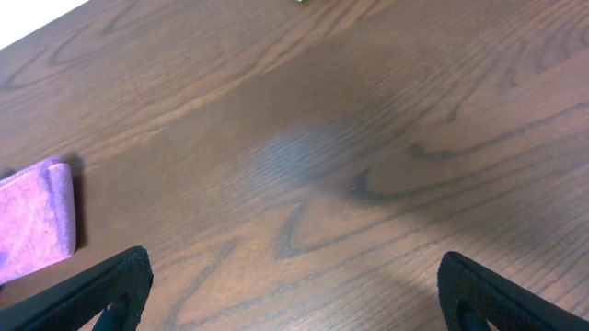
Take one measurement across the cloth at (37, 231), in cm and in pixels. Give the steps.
True size ≈ 12.9 cm
Opposite edges: (37, 163), (37, 269)
Size in the image = 269 - 163 = 106 px
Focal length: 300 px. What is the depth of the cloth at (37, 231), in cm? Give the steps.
Distance = focal length * true size / size in the image = 300 * 12.9 / 106 = 36.5 cm
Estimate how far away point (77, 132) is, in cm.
42.2
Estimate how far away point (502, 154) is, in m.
0.289
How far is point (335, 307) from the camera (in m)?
0.273
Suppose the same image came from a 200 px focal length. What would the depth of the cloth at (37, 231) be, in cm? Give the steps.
Distance = focal length * true size / size in the image = 200 * 12.9 / 106 = 24.3 cm
